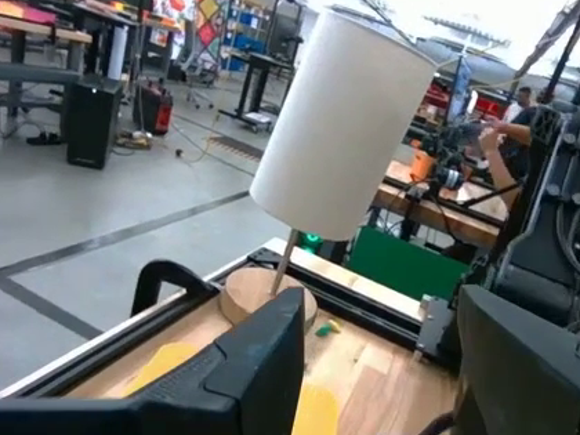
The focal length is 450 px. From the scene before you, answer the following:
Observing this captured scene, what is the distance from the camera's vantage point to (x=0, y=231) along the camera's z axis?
7.783ft

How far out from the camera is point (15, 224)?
2.467m

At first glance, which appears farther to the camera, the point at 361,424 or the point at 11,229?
the point at 11,229

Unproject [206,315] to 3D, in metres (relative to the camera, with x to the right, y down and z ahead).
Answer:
(-0.114, 0.137, 0.636)

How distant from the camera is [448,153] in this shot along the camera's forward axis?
1672mm

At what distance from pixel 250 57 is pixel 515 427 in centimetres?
592.1

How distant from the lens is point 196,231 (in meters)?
2.972

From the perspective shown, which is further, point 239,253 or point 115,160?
point 115,160

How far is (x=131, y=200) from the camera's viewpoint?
3.138m

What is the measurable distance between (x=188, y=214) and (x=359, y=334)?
8.572 ft

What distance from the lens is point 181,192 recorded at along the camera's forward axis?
350.6 centimetres

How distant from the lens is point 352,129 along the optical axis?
511 mm

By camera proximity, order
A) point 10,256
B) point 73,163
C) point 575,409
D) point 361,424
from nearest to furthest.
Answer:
point 575,409 → point 361,424 → point 10,256 → point 73,163

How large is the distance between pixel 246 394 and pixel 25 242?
8.552ft

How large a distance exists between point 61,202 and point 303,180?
2676 mm

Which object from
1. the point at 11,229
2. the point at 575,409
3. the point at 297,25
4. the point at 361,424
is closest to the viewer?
the point at 575,409

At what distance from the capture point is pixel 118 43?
4.125 meters

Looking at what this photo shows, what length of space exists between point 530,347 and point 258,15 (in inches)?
241.61

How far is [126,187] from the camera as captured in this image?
10.854 ft

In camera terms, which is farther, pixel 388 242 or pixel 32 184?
pixel 32 184

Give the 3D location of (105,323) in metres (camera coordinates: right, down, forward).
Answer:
(-0.745, 0.437, 1.912)

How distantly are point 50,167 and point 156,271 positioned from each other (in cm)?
302.7

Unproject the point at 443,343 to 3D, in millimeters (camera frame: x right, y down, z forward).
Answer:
(241, 197, 670)
